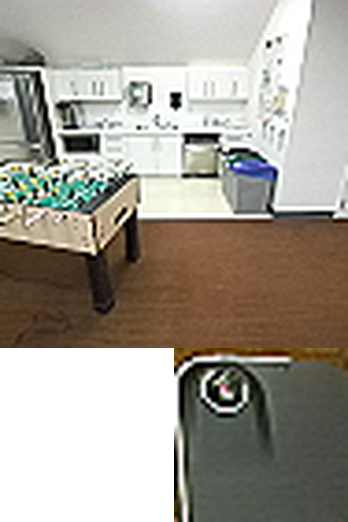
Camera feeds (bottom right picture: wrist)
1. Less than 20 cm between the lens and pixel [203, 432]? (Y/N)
N
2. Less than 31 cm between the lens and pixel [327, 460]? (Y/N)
N
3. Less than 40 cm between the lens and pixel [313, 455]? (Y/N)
N
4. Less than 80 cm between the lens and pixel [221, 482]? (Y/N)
Y
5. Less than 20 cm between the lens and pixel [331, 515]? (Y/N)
N
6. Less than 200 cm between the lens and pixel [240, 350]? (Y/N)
Y
